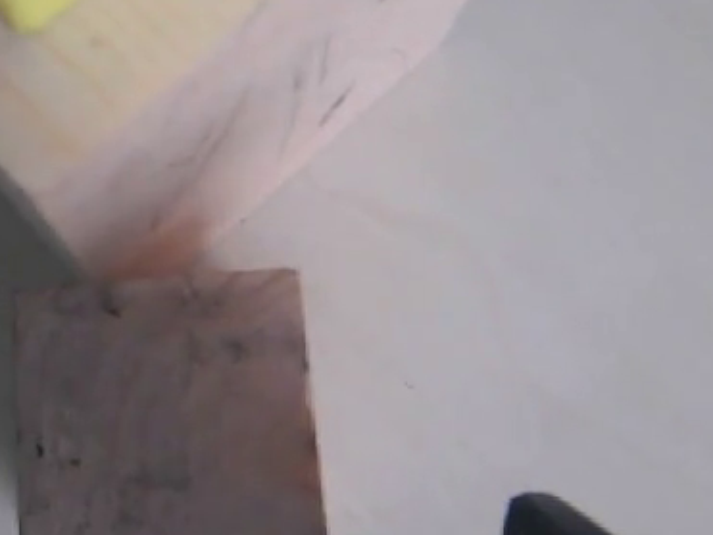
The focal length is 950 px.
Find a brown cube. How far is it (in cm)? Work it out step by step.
Pixel: (170, 437)
Endpoints: (19, 442), (312, 420)
Size in pixels = √((312 - 19)² + (442 - 420)²) = 294 px
Real size ≈ 3.7 cm
Distance = focal length · real size / size in pixels = 950 · 3.7 / 294 = 12.0 cm
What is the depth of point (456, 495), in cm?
15.8
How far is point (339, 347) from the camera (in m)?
0.163
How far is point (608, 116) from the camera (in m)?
0.170
